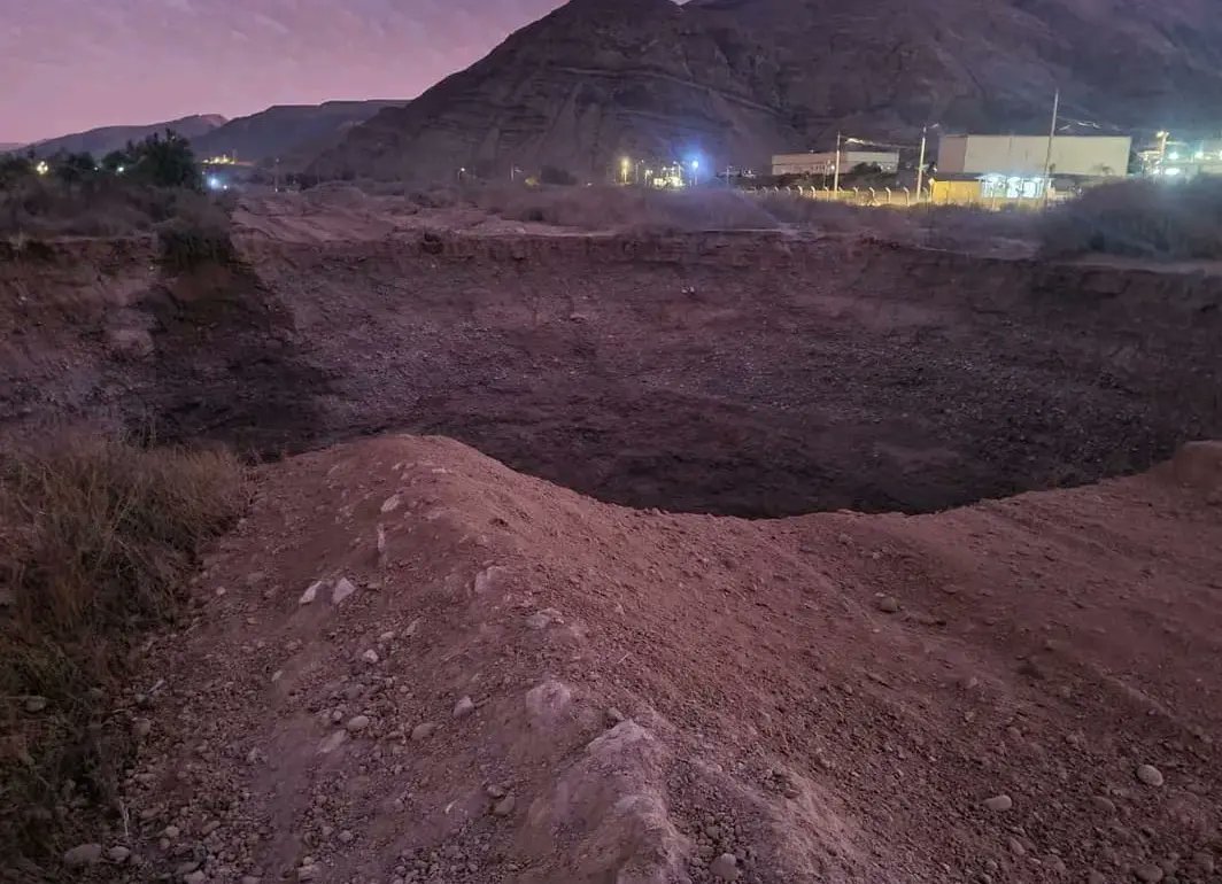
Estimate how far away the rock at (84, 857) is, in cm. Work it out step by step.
Edges: (62, 858), (102, 852)
Actual size ≈ 14.6 cm
Size in the image = sqrt((102 - 62)^2 + (858 - 852)^2) = 40 px
Focal length ≈ 910 px
Depth = focal length * actual size / size in the image = 910 * 14.6 / 40 = 332.1 cm
